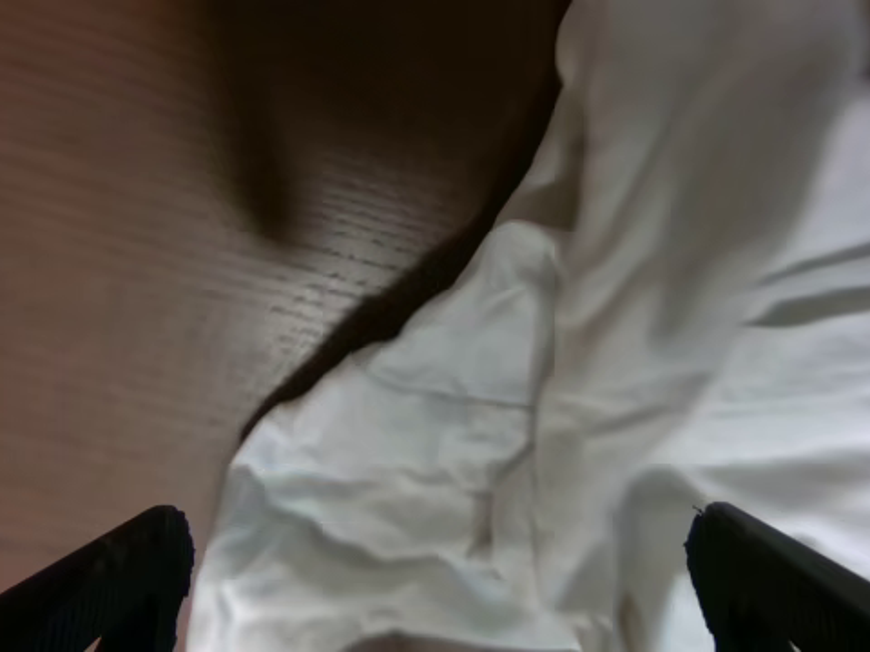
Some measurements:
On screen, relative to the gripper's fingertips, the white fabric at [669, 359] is higher.
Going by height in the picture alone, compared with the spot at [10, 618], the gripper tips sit higher.
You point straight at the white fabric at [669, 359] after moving 1.8 inches right and 0.6 inches up.
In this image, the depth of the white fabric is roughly 4.5 inches.
